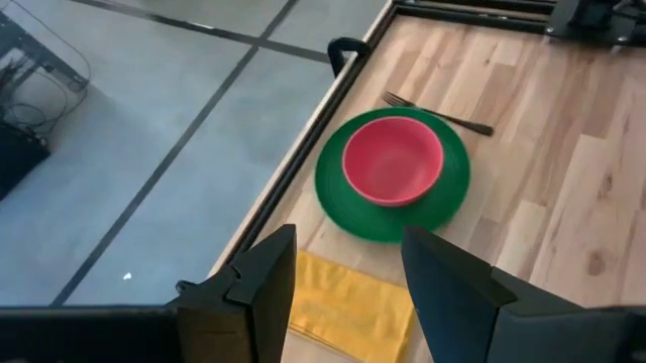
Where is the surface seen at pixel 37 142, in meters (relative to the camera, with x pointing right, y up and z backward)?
(-2.038, 0.296, -2.290)

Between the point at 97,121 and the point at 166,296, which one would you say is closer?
the point at 166,296

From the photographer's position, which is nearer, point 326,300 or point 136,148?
point 326,300

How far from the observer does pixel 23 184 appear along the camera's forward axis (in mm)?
2290

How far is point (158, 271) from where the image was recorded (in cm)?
169.8

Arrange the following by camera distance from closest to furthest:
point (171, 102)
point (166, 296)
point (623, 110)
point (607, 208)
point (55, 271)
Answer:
point (607, 208) < point (623, 110) < point (166, 296) < point (55, 271) < point (171, 102)

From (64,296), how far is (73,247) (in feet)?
0.948

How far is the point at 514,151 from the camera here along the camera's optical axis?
0.515m

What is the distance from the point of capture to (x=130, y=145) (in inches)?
85.96

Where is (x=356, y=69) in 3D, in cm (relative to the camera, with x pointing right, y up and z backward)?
(6.4, 23.7, -67.1)

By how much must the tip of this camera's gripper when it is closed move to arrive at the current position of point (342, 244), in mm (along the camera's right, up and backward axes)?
(17, -77, -414)

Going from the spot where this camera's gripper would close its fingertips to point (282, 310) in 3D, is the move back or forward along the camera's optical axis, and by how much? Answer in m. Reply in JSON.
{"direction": "back", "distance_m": 0.026}

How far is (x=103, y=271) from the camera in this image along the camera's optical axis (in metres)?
1.797

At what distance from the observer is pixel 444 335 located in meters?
0.078

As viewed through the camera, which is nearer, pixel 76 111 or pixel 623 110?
pixel 623 110

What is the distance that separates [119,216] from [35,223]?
666 millimetres

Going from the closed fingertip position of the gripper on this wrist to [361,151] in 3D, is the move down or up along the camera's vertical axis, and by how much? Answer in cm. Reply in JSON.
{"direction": "up", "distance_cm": 7.2}

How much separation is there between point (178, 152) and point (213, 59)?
0.764m

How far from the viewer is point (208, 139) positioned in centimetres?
201.7

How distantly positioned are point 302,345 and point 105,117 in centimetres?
257.7

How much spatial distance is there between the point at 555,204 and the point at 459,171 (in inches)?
5.38

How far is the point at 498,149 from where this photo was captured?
52.4 cm

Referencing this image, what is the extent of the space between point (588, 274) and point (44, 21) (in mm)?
4330

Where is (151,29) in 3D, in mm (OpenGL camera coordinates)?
(-1445, 1289, -2695)

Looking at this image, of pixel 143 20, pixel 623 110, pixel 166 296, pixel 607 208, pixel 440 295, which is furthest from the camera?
pixel 143 20

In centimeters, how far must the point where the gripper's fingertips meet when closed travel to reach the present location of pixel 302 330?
41.1

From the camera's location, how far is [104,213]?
6.497 ft
